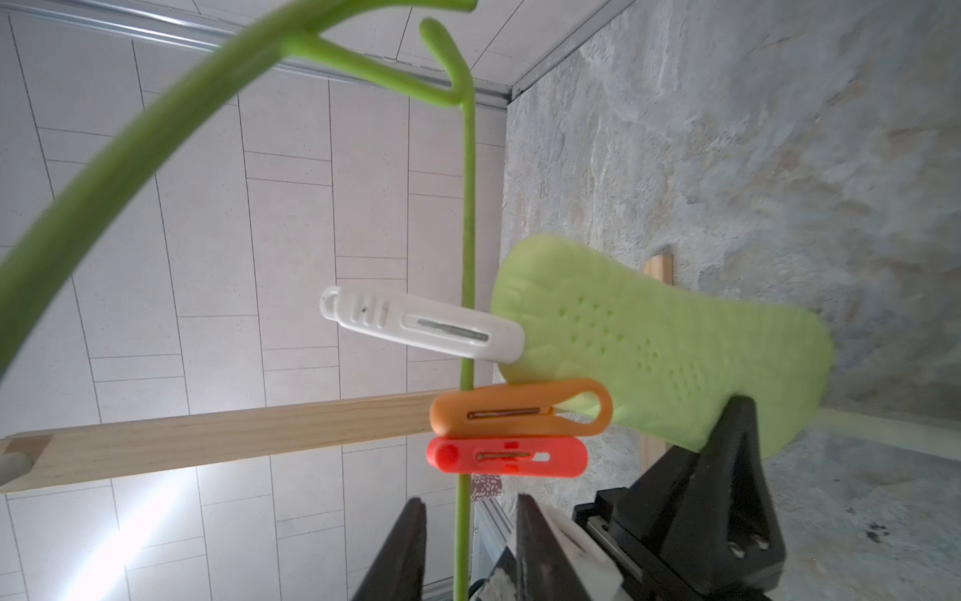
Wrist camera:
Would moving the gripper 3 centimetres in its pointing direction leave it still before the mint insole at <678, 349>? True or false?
True.
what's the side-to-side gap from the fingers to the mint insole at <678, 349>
Just about 3.6 inches right.
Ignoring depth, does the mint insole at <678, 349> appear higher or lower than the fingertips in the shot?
The mint insole at <678, 349> is higher in the shot.
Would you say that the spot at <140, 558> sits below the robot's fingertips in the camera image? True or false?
True.
